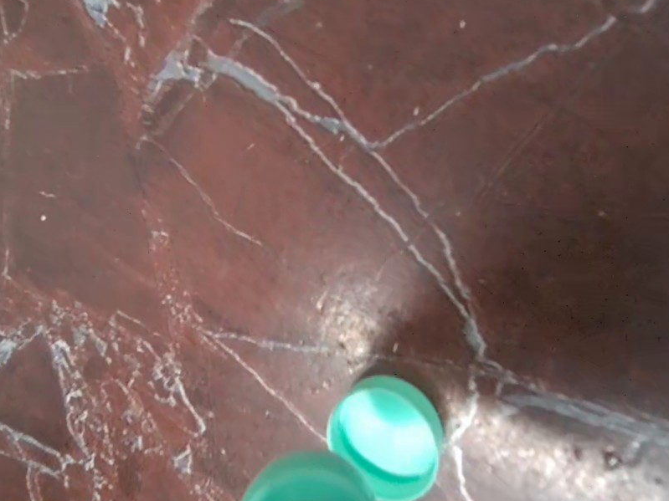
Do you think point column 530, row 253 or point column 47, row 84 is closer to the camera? Point column 530, row 253.
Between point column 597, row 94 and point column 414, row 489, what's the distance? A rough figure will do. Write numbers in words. Nine centimetres.
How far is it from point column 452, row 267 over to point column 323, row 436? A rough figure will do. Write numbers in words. Five centimetres.
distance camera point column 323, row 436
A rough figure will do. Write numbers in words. Fifteen centimetres.
